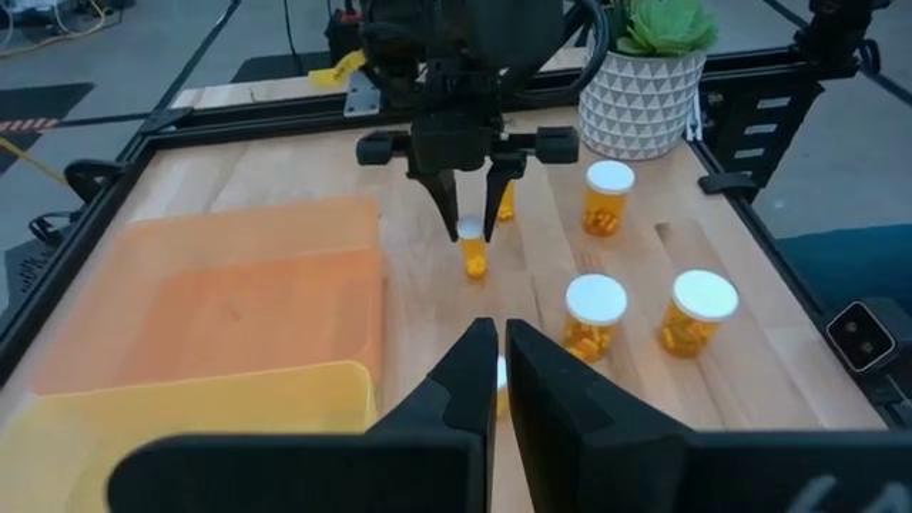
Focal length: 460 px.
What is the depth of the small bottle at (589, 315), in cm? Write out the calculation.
Real size ~ 3.9 cm
Opposite edges: (566, 305), (616, 327)
Size in the image = sqrt((616 - 566)**2 + (327 - 305)**2) = 55 px
Distance from the camera = focal length * real size / size in the image = 460 * 3.9 / 55 = 32.6 cm
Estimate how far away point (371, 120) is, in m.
0.64
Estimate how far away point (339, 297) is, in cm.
44.9
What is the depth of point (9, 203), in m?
2.04
